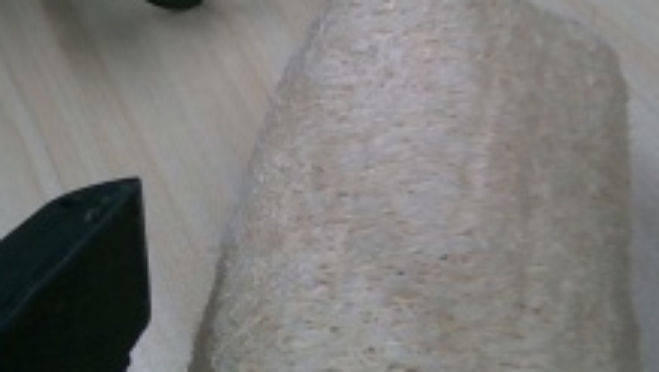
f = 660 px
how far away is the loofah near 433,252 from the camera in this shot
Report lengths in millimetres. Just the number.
76

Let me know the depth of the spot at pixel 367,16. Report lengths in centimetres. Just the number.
9.2

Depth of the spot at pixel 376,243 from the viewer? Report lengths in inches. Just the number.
3.1

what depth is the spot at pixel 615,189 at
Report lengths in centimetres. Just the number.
9.0

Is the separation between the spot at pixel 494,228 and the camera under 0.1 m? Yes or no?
yes

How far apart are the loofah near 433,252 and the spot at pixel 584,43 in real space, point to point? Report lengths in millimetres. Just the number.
42

